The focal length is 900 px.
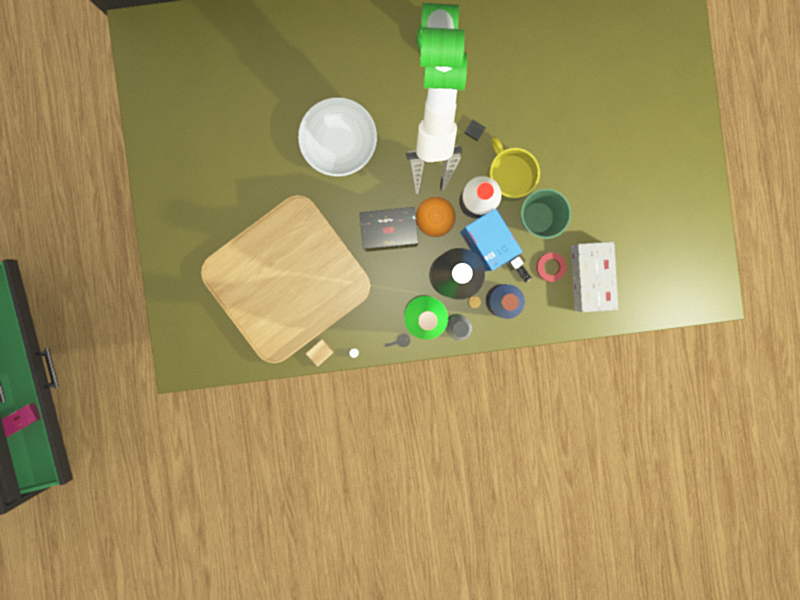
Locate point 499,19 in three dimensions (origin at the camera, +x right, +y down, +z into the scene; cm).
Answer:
(19.3, -54.4, 174.6)

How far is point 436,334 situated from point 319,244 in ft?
1.103

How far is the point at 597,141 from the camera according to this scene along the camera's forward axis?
5.742 ft

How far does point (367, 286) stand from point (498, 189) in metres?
0.332

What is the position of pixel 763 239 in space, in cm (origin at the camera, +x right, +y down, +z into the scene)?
(103.7, -17.3, 256.6)

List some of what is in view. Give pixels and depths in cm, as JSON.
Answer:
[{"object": "block", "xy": [319, 352], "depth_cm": 173.5}]

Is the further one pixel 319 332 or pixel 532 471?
pixel 532 471

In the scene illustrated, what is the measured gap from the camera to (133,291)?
2.572m

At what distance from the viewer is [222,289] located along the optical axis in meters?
1.754

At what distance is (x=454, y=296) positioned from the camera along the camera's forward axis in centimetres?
151.5

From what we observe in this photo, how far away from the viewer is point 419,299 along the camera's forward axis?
5.128 feet

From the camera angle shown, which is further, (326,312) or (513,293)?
(326,312)

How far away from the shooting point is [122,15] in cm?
174.6

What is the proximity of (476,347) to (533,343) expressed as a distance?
0.112m

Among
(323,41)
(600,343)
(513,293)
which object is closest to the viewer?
(513,293)

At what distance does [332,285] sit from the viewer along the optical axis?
175.3 cm

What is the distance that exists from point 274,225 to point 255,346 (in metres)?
0.239

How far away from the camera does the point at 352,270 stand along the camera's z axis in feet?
5.750
